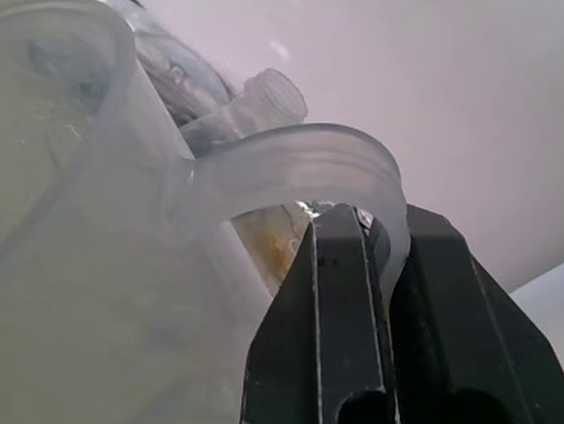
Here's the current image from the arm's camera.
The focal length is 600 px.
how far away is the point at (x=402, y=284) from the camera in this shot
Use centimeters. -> 7.6
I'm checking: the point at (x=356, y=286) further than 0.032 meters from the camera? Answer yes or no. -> yes
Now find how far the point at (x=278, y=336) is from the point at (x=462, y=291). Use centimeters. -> 2.2
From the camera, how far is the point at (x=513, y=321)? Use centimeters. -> 6.6
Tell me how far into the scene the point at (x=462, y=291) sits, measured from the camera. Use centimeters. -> 6.9
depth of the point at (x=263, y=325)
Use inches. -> 2.7
